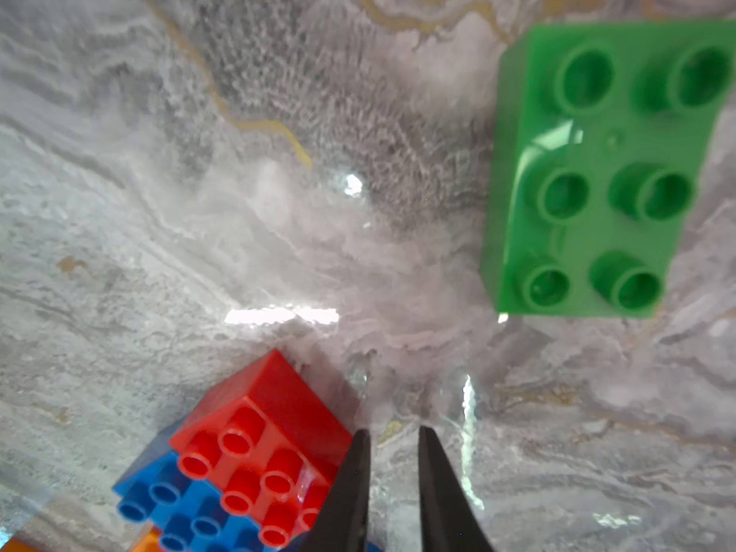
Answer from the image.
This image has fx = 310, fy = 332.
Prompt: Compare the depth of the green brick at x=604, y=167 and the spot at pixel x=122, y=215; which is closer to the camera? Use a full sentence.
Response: Between the green brick at x=604, y=167 and the spot at pixel x=122, y=215, the one closer to the camera is the green brick at x=604, y=167.

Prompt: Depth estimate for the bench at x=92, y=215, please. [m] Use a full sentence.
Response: The estimated depth of the bench at x=92, y=215 from the camera is 0.091 m.

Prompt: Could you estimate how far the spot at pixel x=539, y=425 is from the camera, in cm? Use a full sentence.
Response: From where the picture was taken, the spot at pixel x=539, y=425 is about 9.7 cm away.

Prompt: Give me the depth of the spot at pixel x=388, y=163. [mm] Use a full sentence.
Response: The depth of the spot at pixel x=388, y=163 is 74 mm.

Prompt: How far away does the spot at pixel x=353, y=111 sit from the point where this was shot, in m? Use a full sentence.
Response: Relative to the camera, the spot at pixel x=353, y=111 sits at a depth of 0.071 m.

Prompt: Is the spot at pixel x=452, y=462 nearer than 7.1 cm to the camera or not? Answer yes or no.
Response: no

